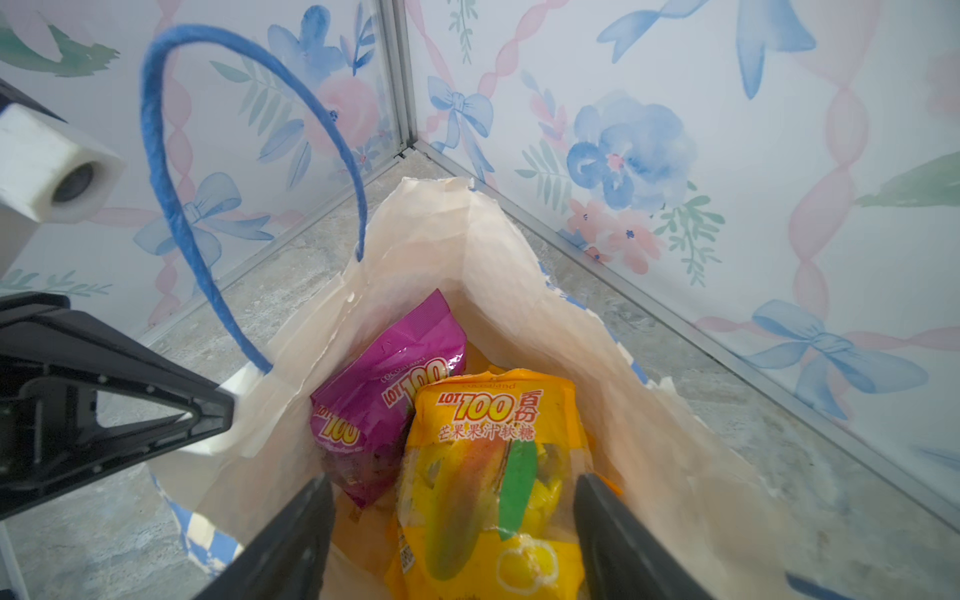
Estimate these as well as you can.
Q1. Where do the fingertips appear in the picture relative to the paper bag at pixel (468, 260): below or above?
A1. below

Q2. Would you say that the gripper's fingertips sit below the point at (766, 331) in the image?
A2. yes

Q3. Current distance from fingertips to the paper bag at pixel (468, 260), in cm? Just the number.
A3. 21.2

